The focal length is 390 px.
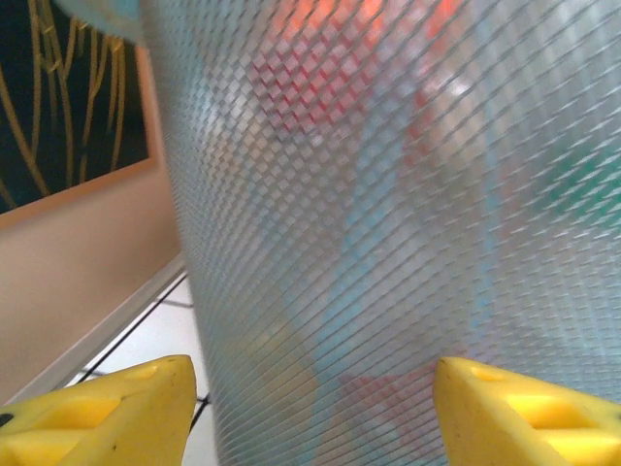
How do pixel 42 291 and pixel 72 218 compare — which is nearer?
pixel 42 291

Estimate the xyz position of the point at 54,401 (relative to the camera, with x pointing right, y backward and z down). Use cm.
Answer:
(-4.6, -6.9, 3.0)

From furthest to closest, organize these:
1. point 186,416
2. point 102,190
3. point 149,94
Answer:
point 149,94 → point 102,190 → point 186,416

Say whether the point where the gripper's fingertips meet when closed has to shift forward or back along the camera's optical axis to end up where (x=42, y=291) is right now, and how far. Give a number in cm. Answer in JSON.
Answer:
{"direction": "forward", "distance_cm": 25.2}

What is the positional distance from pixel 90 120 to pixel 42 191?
0.089 meters

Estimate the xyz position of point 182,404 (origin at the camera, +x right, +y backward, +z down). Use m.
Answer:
(-0.029, -0.086, 0.038)

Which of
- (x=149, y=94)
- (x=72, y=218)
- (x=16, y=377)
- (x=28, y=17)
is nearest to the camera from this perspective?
(x=28, y=17)

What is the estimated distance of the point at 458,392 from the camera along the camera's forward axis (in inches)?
3.10

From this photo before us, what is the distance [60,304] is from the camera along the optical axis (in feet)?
1.204

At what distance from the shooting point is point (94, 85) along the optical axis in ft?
1.233

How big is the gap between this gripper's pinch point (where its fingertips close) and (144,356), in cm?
27.5

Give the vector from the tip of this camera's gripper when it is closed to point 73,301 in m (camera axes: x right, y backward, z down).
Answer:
(-0.238, -0.288, 0.032)

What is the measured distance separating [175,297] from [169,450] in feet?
1.098

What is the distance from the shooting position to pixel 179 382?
0.278ft

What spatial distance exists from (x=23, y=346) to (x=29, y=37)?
26.0 centimetres

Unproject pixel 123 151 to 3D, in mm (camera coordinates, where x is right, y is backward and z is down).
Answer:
(-208, -430, -94)

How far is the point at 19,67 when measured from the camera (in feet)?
0.990

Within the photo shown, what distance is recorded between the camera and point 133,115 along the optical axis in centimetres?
43.7

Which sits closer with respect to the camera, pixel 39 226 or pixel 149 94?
pixel 39 226

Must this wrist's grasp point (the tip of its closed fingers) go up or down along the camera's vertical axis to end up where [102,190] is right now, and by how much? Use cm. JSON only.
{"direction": "up", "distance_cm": 8.1}

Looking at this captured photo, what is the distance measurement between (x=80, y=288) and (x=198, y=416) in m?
0.209

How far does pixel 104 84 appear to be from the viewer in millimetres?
388

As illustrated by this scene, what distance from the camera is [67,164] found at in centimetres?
35.8

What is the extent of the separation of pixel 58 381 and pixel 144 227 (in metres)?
0.210

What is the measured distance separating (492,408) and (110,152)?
439mm

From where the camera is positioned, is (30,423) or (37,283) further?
(37,283)

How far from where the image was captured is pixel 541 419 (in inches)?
2.81
